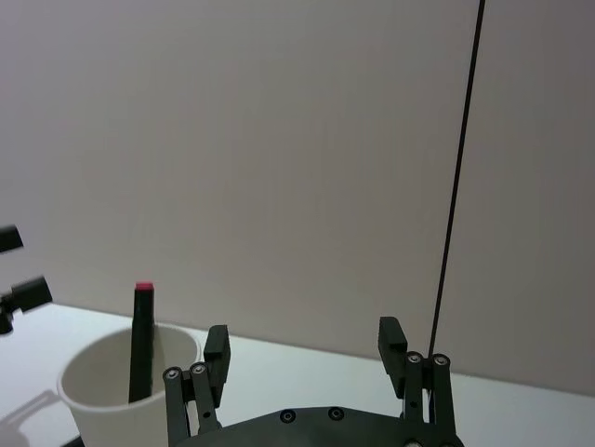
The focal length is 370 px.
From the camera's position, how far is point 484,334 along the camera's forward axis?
0.372 metres

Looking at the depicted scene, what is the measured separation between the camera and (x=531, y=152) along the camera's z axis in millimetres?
303

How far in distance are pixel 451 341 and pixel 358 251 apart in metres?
0.138

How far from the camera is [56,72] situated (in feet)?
1.319

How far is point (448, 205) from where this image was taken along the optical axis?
0.337 meters

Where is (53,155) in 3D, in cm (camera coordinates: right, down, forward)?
(-29.5, -8.4, 44.1)

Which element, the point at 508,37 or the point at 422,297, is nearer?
the point at 508,37

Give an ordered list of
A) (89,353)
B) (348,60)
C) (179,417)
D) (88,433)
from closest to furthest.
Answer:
1. (179,417)
2. (88,433)
3. (89,353)
4. (348,60)

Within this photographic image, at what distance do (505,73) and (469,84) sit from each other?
0.027m

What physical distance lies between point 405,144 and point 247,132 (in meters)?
0.153

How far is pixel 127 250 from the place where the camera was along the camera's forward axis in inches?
18.12

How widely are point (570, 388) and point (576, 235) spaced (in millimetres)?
169

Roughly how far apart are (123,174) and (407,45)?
0.331 metres

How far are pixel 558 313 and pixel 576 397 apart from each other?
3.75 inches

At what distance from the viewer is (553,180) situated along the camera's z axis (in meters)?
0.306

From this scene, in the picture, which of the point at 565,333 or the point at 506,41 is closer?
the point at 506,41

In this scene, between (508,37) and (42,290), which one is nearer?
(42,290)

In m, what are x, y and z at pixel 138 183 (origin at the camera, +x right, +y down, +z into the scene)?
(-0.182, -0.046, 0.422)

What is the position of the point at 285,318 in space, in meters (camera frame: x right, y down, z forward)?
(-0.012, 0.111, 0.431)

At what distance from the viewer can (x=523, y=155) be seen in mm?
305

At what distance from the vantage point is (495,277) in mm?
348

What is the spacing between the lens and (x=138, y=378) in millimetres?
266

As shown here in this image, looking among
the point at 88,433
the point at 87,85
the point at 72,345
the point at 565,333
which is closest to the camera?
the point at 88,433
